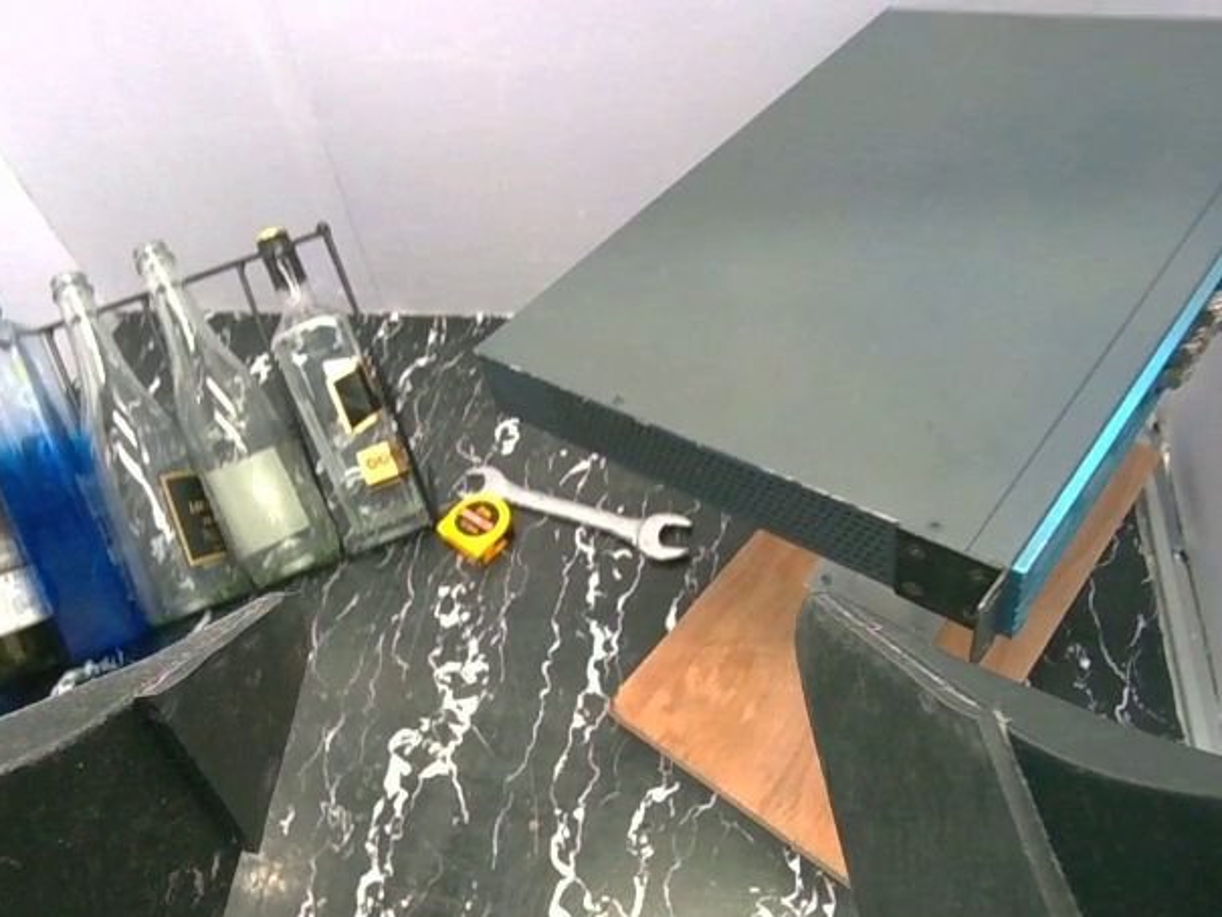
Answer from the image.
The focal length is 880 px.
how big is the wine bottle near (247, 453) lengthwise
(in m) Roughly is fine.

0.30

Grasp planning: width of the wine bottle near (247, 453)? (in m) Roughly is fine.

0.07

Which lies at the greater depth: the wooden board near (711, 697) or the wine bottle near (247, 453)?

wine bottle

